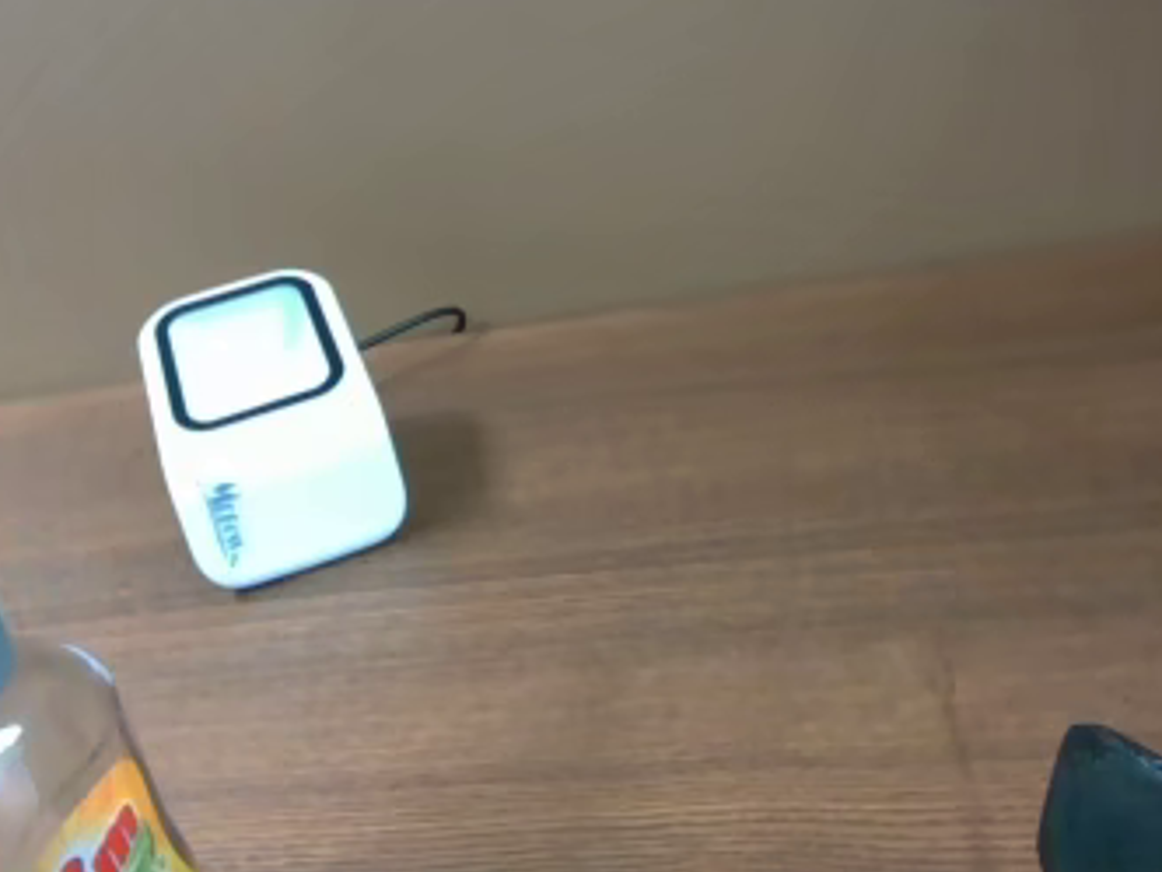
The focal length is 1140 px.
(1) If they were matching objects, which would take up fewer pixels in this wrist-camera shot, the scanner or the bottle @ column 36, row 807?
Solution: the scanner
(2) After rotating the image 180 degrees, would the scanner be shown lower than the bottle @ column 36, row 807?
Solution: yes
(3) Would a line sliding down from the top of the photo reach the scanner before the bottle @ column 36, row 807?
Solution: yes
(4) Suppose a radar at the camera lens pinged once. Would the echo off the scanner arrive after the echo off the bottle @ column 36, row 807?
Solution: yes
